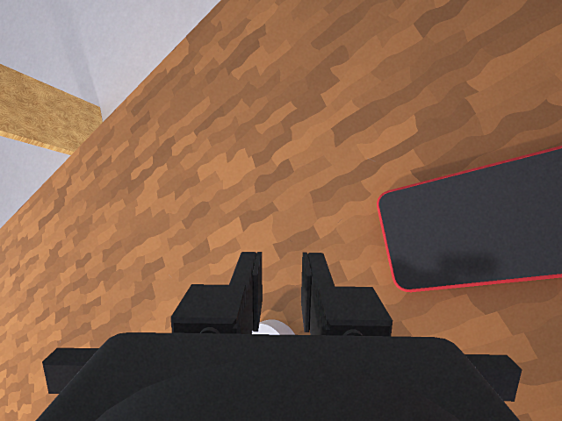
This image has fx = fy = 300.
[INFO] the spot at pixel (180, 237) rearward offset from the spot at pixel (484, 198): 0.14 metres
[INFO] line length the spot at pixel (484, 198) to the spot at pixel (391, 81): 0.11 metres
[INFO] the phone at (477, 225) depth: 0.18 metres
[INFO] additional distance the spot at pixel (219, 158) beyond the spot at pixel (303, 115): 0.05 metres
[INFO] nearer the camera, the spot at pixel (107, 44) or the spot at pixel (391, 81): the spot at pixel (391, 81)
[INFO] the spot at pixel (448, 320)–the phone at (477, 225) distance: 0.06 metres
[INFO] the spot at pixel (448, 320) z-depth: 0.19 metres
